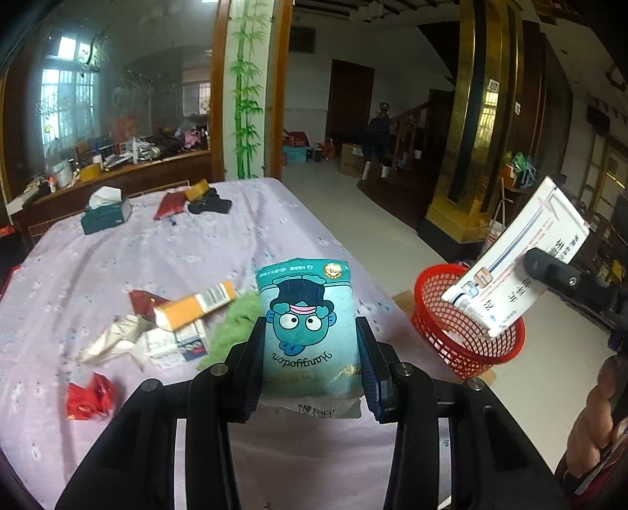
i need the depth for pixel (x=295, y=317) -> About 0.103 m
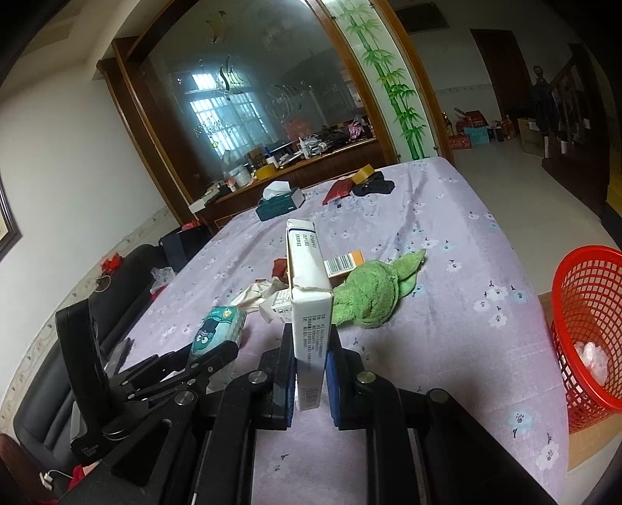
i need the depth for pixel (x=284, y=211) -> About 0.735 m
